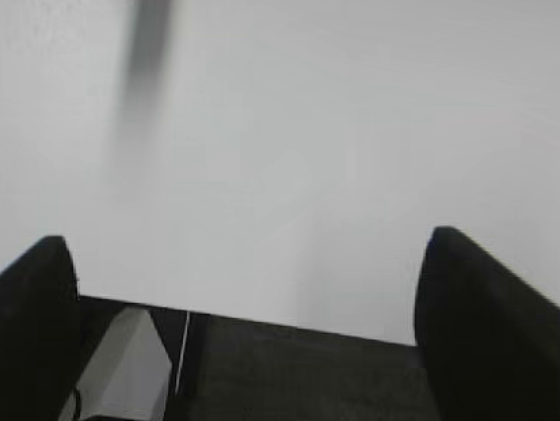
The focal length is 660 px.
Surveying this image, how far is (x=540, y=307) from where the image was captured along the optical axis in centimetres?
9.3

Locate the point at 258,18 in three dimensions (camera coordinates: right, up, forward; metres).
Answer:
(-0.011, 0.097, 0.331)

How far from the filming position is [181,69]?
33.1cm

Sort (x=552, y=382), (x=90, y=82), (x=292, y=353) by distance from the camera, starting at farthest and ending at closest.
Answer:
(x=292, y=353), (x=90, y=82), (x=552, y=382)

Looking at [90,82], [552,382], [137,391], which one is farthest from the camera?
[137,391]

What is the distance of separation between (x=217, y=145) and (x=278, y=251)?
62 mm

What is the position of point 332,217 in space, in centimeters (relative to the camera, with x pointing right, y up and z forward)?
(2.7, -0.4, 34.3)

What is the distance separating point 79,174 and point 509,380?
27.9 cm

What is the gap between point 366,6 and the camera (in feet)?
1.09

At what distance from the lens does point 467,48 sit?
337mm

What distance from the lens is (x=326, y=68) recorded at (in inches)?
13.18

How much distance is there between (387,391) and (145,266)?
0.90 meters

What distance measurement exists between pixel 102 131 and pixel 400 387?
36.88 inches

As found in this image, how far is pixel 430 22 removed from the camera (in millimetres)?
335

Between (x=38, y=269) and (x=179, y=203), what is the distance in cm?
23.6

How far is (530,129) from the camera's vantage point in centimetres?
34.3

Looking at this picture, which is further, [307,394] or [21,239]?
[307,394]

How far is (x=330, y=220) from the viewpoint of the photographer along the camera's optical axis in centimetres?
34.3

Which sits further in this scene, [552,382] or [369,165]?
[369,165]

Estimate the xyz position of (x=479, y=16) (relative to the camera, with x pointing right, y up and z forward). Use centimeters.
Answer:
(10.1, 9.8, 33.6)

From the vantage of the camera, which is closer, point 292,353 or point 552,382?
point 552,382

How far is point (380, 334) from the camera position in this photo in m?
0.35

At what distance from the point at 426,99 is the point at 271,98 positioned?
79 mm
